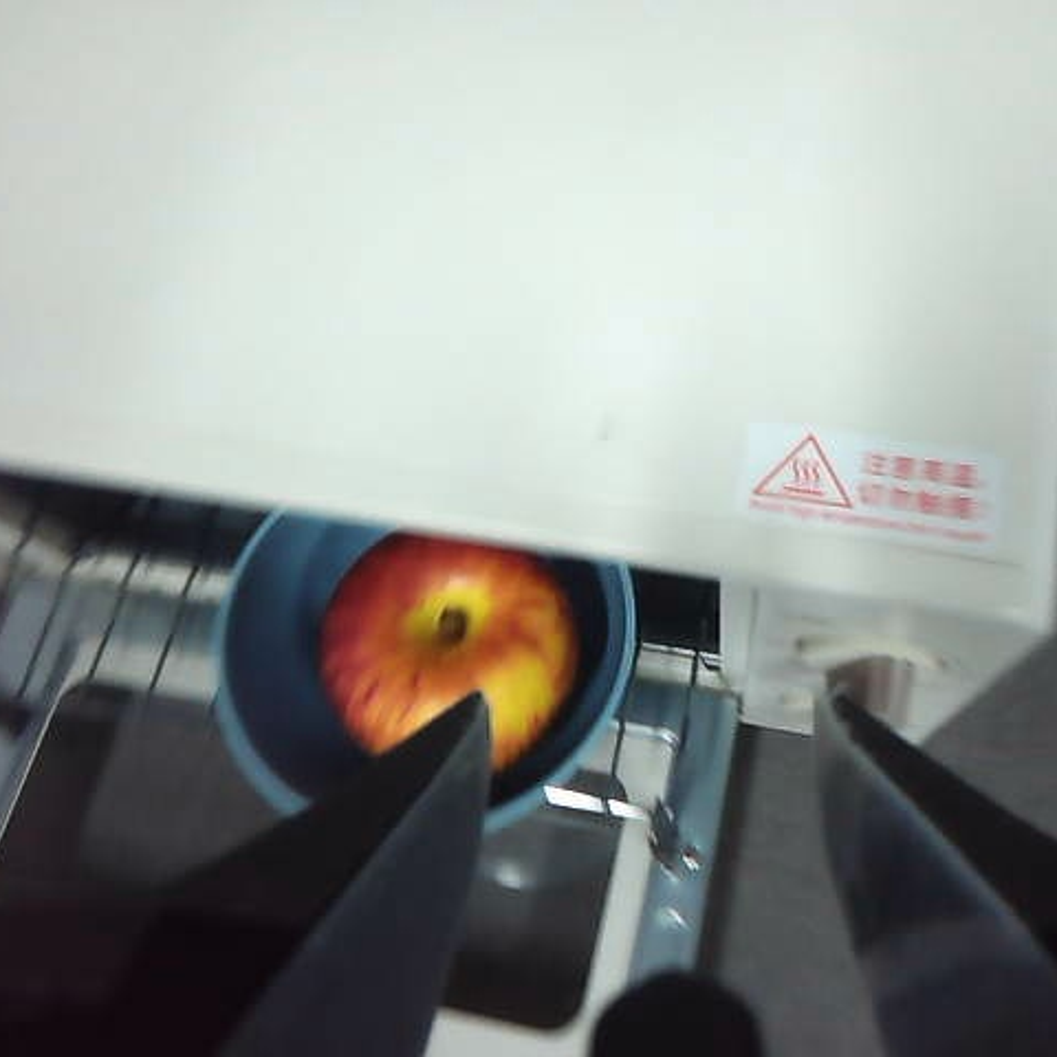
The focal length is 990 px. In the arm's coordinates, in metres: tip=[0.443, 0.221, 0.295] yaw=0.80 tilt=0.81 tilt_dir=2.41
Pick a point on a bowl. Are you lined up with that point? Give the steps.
Bowl: at (271, 663)
Spot straight below the gripper: (677, 887)
Offset right in the image ~ -0.116 m
Offset up in the image ~ 0.050 m
Image right, in the arm's axes = (cos(yaw), sin(yaw)) = (cos(0.80), sin(0.80)) = (0.697, 0.717)
Image up, in the arm's axes = (-sin(yaw), cos(yaw)) = (-0.717, 0.697)
Move = offset right * image right + offset up * image up = -0.116 * (0.697, 0.717) + 0.050 * (-0.717, 0.697) = (-0.117, -0.048) m
Target = tip + move = (0.443, 0.221) + (-0.117, -0.048) = (0.326, 0.173) m
Length of the move = sqrt((-0.117)**2 + (-0.048)**2) = 0.126 m
Lined up (within 0.02 m)? 0.126 >= 0.02, so no
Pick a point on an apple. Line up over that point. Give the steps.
Apple: at (450, 648)
Spot straight below the gripper: (677, 887)
Offset right in the image ~ -0.061 m
Offset up in the image ~ 0.050 m
Image right, in the arm's axes = (cos(yaw), sin(yaw)) = (cos(0.80), sin(0.80)) = (0.697, 0.717)
Image up, in the arm's axes = (-sin(yaw), cos(yaw)) = (-0.717, 0.697)
Move = offset right * image right + offset up * image up = -0.061 * (0.697, 0.717) + 0.050 * (-0.717, 0.697) = (-0.078, -0.009) m
Target = tip + move = (0.443, 0.221) + (-0.078, -0.009) = (0.365, 0.212) m
Length of the move = sqrt((-0.078)**2 + (-0.009)**2) = 0.079 m
Lined up to begin with (within 0.02 m)? 0.079 >= 0.02, so no
